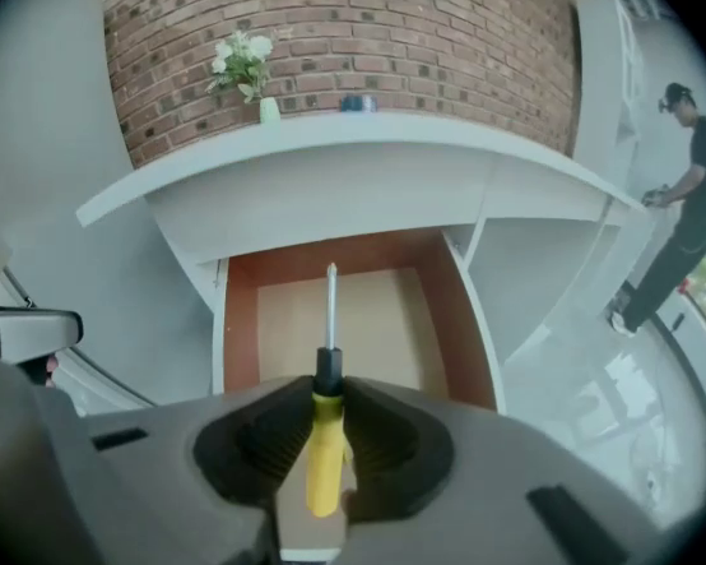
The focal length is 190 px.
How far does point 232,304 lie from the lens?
20.1 centimetres

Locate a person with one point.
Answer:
(698, 202)

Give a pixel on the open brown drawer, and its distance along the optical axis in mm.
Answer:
(241, 330), 216 mm

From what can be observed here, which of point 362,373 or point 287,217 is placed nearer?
point 287,217

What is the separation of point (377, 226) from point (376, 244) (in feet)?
0.32

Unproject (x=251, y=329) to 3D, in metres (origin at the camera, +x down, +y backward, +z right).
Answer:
(0.069, -0.250, -0.145)

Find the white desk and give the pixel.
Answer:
[354,149]

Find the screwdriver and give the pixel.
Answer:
(325, 455)

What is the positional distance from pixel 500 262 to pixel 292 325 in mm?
657

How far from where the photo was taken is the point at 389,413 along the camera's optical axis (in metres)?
0.07

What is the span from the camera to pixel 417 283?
31.5 cm

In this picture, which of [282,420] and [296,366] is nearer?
[282,420]

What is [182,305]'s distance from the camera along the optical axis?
389 millimetres

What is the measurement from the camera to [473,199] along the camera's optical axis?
173mm

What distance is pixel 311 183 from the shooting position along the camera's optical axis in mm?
130

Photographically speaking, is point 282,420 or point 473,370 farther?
point 473,370

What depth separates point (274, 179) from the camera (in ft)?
0.40

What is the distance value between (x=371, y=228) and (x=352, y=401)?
0.449 ft

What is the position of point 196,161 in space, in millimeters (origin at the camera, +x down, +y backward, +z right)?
(-52, -58, -64)

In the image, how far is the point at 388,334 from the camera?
11.10 inches
